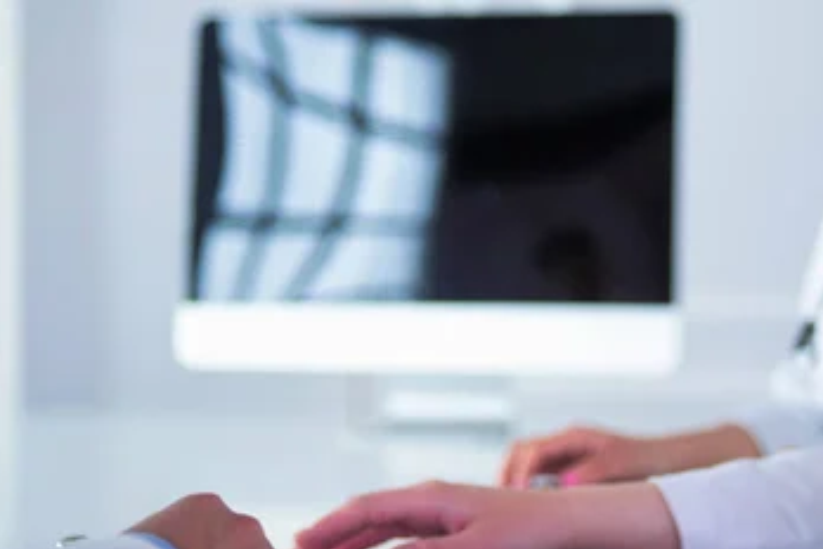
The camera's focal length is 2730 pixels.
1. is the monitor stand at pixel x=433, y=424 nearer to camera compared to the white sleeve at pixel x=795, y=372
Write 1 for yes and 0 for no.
0
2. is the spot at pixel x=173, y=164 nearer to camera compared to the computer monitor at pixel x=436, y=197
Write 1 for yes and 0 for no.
0
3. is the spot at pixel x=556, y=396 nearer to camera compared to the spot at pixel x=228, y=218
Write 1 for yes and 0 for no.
0
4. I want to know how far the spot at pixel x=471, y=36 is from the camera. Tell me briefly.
About 3.33 metres.
